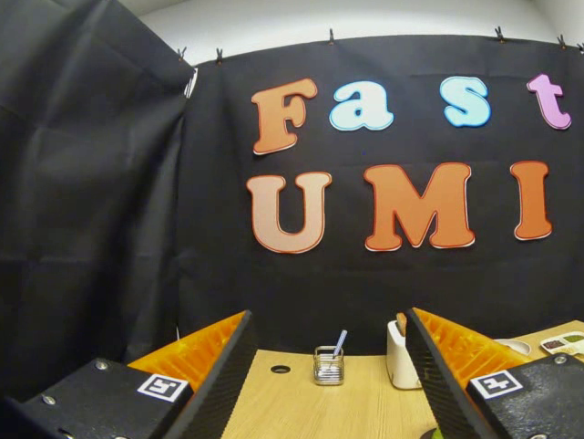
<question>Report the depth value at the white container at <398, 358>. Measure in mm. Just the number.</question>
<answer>604</answer>
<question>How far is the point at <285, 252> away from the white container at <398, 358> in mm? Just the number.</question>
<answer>554</answer>
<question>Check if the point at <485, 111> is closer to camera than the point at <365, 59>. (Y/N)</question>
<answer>Y</answer>
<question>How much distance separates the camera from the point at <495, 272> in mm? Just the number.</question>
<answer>805</answer>
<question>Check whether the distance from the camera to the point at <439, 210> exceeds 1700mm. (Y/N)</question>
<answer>N</answer>
